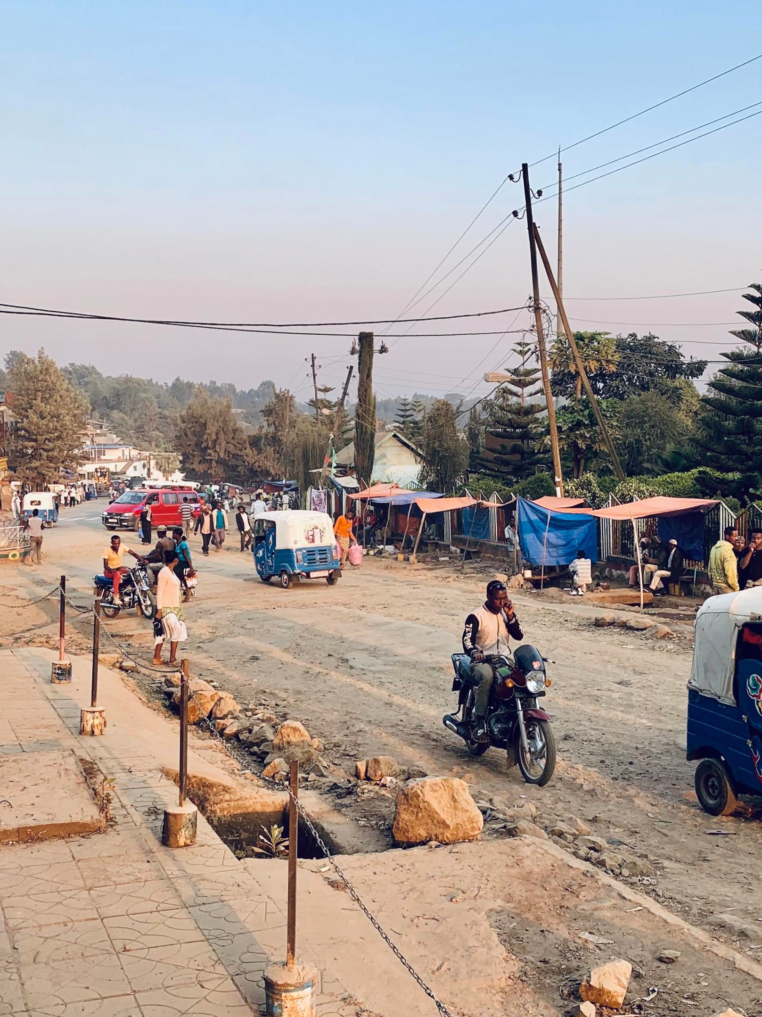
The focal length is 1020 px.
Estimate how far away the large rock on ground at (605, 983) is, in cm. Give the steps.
Edges: (580, 984), (628, 984)
Real span ≈ 22.4 cm
Apparent span = 628 - 580 = 48 px
Depth = focal length * real span / apparent span = 1020 * 22.4 / 48 = 476.0 cm
